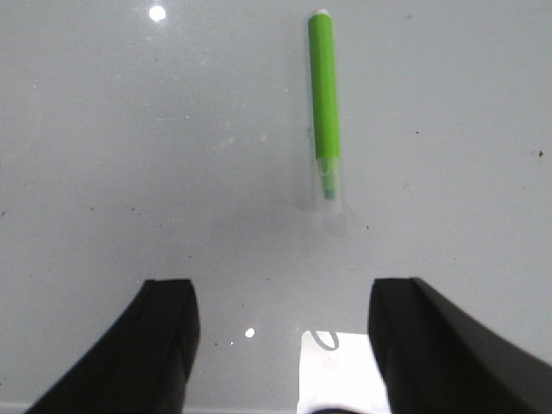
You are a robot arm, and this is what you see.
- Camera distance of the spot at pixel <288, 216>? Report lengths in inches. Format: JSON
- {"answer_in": 11}
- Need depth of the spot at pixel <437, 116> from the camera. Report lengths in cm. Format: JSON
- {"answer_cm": 28}
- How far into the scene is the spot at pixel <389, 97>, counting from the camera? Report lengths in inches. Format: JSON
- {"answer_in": 11}
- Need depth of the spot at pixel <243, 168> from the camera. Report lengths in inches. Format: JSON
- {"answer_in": 11}
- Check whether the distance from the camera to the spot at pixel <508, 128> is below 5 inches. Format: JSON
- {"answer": false}
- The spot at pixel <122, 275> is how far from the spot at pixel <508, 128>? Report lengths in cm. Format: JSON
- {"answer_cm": 27}
